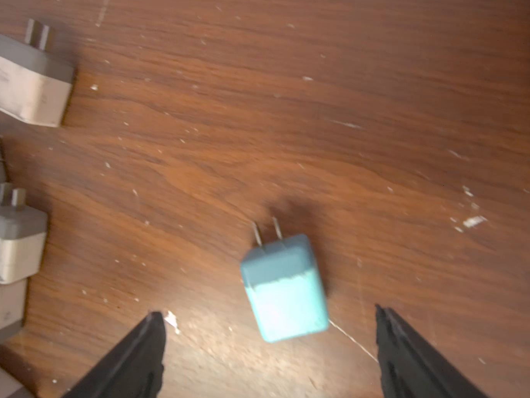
How far forward, along the gripper's axis, is the teal plug from the tips of the jaws (cm)? around 3.9 centimeters
left or right to line up w/ the teal plug? right
